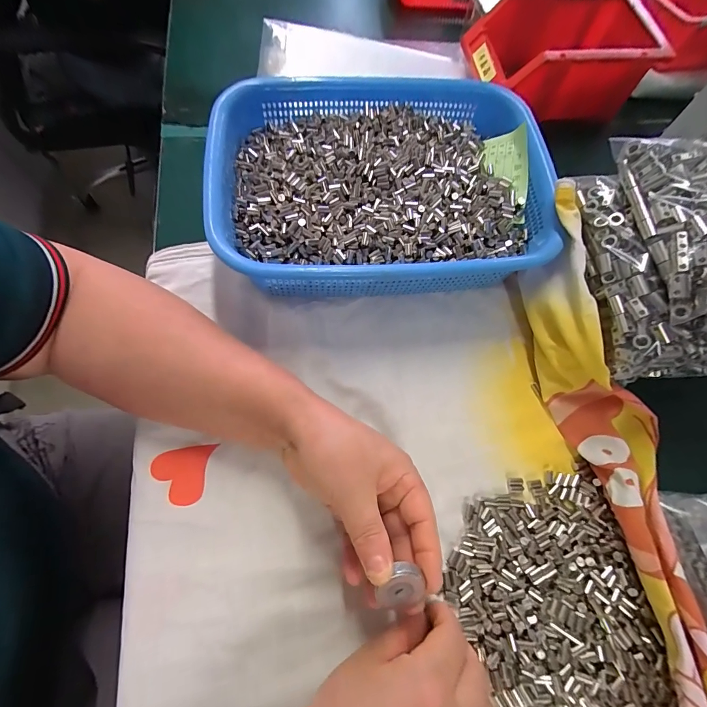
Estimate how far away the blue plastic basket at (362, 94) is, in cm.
33.6
